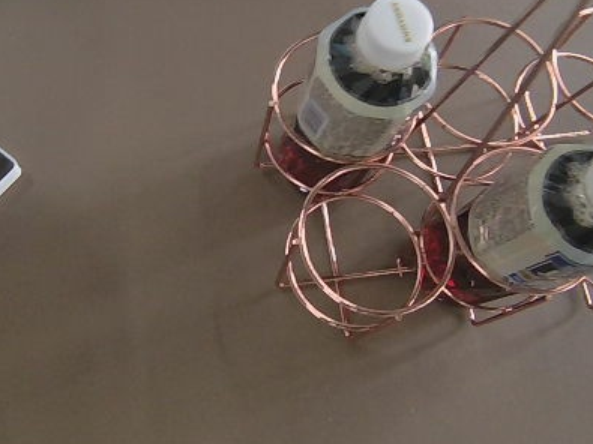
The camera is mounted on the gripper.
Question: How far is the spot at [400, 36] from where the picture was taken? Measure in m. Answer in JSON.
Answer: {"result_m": 0.326}

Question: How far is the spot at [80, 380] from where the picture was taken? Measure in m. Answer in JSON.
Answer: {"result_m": 0.468}

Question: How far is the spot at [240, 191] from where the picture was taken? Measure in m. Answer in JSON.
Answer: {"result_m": 0.526}

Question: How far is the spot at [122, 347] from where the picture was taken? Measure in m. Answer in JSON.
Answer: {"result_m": 0.478}

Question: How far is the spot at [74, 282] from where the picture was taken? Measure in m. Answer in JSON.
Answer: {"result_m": 0.489}

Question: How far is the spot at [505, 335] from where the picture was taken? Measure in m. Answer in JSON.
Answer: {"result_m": 0.518}

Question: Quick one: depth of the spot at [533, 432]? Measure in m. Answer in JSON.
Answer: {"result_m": 0.497}

